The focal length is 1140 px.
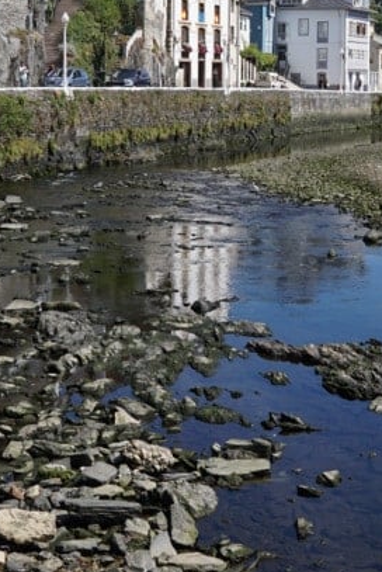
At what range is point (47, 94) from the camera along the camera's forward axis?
48616 millimetres

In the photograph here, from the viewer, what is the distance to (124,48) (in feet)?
257

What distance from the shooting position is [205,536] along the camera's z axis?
10899 millimetres

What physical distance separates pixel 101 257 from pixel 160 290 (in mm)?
3718

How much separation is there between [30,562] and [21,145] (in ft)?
116

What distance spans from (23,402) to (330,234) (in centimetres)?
1716

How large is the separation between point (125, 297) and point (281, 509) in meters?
10.8

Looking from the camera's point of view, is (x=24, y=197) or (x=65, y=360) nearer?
(x=65, y=360)

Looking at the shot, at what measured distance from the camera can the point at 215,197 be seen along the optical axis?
39626 millimetres

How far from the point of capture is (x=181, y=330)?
1900cm

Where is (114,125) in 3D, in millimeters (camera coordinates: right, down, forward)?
(-3697, -7760, 55240)

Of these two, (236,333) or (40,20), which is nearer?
(236,333)

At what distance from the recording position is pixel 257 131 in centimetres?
7435

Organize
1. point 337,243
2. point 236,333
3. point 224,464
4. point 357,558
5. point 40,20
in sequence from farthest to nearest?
point 40,20, point 337,243, point 236,333, point 224,464, point 357,558

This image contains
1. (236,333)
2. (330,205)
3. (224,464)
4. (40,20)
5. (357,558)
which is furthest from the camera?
(40,20)

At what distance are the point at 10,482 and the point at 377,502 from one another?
3742 mm

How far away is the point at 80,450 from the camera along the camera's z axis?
1278 cm

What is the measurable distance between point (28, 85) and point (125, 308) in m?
44.4

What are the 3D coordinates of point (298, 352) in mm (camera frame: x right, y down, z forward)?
(1647, 1006, 17480)

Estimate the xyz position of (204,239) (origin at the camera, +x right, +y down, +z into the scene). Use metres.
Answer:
(0.35, -1.21, 29.59)

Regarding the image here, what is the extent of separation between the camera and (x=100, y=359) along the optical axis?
55.8ft

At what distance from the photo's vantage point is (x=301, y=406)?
1498 centimetres

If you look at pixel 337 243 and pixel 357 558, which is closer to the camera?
pixel 357 558
